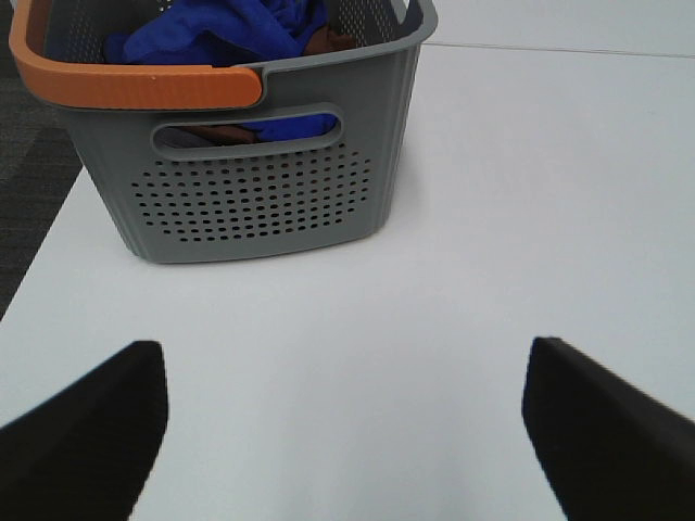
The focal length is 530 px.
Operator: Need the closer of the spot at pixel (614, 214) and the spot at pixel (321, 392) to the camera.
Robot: The spot at pixel (321, 392).
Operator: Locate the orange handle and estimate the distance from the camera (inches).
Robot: (130, 85), 11.8 inches
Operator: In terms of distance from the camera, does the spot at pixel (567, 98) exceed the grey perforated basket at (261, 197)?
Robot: Yes.
